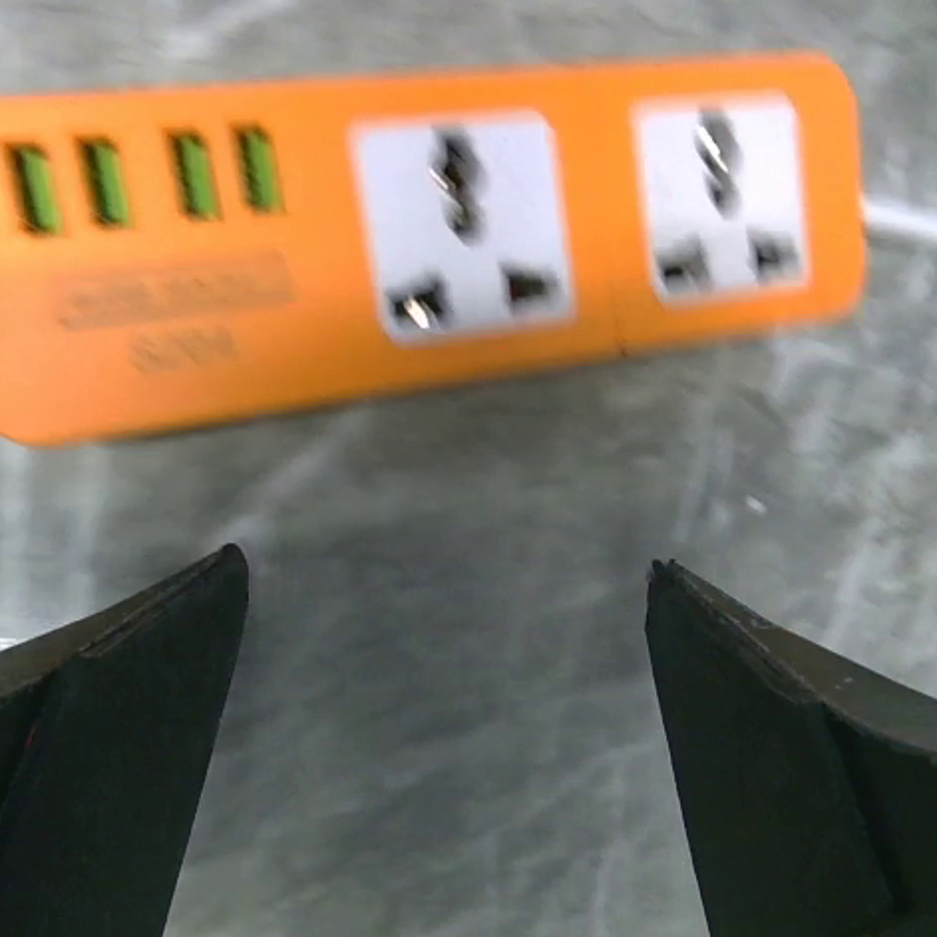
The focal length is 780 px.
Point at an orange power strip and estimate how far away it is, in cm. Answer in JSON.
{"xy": [162, 259], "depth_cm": 11.5}
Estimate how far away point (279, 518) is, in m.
0.155
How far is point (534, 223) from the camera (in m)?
0.131
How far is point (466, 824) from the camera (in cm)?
17.6
